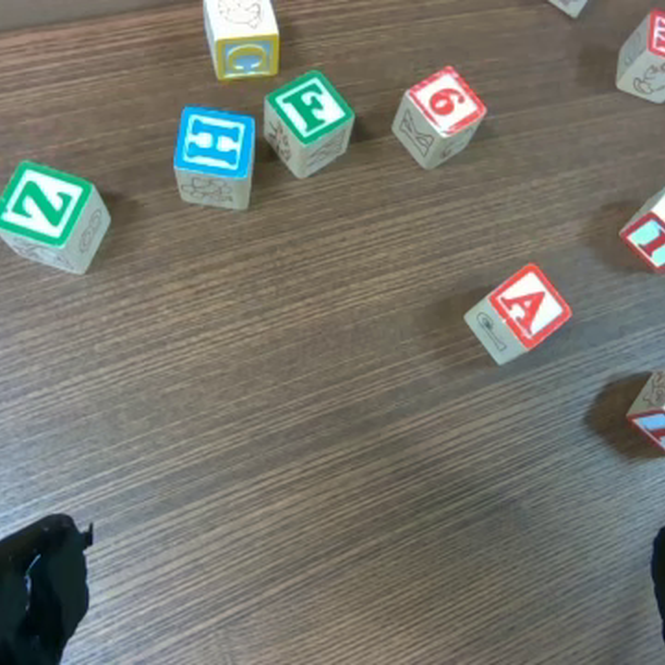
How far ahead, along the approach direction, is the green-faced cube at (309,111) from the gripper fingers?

0.210 metres

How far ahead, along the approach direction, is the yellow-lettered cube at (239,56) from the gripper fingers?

0.239 metres

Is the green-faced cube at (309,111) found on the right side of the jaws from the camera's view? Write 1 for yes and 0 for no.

0

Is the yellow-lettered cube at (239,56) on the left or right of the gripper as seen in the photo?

left

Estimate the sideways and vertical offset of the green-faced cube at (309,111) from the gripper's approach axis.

left: 0.032 metres, up: 0.044 metres

